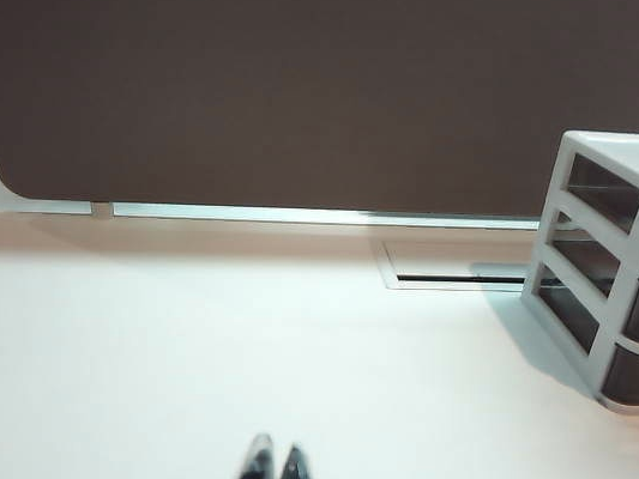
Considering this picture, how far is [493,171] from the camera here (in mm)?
608

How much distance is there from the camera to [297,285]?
50.9cm

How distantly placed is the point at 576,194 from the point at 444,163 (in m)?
0.18

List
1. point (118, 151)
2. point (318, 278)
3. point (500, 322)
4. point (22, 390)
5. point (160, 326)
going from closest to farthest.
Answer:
point (22, 390)
point (160, 326)
point (500, 322)
point (318, 278)
point (118, 151)

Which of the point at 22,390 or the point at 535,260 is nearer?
the point at 22,390

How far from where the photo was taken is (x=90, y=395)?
358 millimetres

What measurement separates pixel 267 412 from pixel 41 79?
40.1cm

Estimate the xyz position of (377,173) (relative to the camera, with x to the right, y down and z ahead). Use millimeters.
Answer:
(64, -74, 601)

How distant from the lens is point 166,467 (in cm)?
30.8

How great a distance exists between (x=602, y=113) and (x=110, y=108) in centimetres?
51.0

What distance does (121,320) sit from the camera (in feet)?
1.44

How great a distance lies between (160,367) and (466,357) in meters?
0.23

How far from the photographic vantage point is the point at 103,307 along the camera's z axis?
45.6 centimetres

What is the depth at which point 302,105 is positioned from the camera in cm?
56.0

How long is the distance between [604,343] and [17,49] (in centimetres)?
56.4

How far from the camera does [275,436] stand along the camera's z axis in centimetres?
33.3

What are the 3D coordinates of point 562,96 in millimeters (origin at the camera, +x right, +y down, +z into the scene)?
(253, -149, 567)

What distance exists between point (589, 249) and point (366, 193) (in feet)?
0.83

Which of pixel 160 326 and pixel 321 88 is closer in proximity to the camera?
pixel 160 326

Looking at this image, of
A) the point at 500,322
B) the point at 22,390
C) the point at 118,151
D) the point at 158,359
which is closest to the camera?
the point at 22,390

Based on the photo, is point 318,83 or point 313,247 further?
point 313,247

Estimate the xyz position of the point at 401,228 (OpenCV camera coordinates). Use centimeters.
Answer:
(9.8, -1.4, 65.2)

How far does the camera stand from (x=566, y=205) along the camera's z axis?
0.44m
